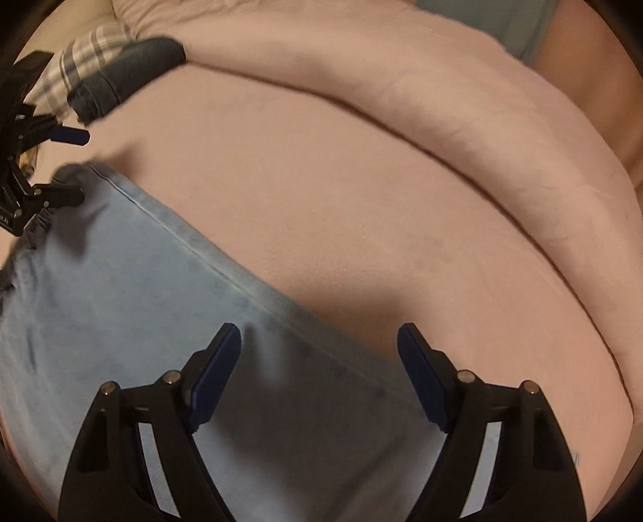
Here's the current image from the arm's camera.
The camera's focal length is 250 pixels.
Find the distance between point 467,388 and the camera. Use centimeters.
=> Looks like 6.4 centimeters.
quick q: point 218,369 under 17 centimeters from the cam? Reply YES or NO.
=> YES
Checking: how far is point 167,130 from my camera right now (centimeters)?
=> I'd say 20.1 centimeters.
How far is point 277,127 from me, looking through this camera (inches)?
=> Somewhere near 8.0 inches.
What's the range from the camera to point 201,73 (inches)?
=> Somewhere near 10.3 inches.
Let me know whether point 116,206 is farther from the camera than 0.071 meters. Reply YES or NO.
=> YES
